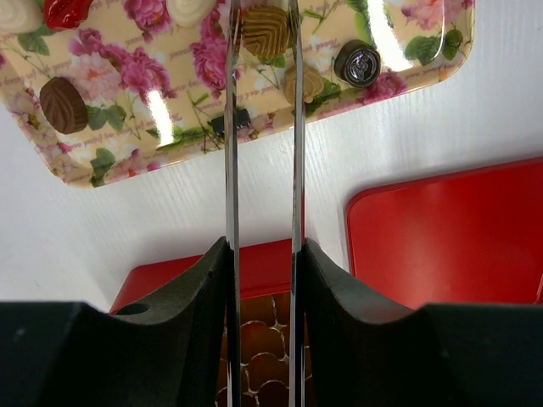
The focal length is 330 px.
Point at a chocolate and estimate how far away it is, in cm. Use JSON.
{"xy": [63, 105], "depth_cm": 21.3}
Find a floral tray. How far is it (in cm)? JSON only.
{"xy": [148, 75], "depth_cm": 21.9}
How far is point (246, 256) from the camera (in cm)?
28.2
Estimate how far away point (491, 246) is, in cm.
29.8
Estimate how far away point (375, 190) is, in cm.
26.5
